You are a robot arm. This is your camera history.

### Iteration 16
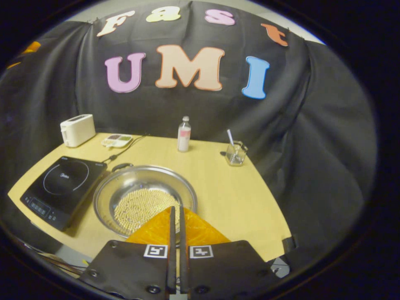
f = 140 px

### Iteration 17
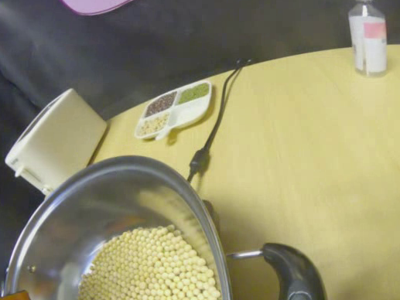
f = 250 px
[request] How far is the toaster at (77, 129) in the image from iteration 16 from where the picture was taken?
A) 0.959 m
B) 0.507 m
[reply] B) 0.507 m
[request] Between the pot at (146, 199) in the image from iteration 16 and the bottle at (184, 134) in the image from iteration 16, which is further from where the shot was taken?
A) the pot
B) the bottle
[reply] B) the bottle
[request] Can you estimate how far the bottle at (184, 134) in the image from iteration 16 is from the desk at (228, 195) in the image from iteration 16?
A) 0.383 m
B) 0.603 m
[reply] A) 0.383 m
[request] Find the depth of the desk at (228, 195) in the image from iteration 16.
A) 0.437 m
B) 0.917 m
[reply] A) 0.437 m
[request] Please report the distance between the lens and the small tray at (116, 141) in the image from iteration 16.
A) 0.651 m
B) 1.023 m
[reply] A) 0.651 m
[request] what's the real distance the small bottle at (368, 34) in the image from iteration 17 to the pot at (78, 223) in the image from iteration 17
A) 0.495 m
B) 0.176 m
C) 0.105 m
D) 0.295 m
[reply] A) 0.495 m
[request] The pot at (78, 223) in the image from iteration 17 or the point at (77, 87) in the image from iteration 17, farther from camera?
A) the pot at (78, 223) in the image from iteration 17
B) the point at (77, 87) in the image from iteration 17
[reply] B) the point at (77, 87) in the image from iteration 17
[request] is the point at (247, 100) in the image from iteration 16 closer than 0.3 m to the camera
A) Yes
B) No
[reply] B) No
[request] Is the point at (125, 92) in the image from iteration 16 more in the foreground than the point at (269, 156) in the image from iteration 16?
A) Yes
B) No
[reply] A) Yes
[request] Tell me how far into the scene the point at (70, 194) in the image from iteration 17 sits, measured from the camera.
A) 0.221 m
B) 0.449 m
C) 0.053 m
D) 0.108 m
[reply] A) 0.221 m
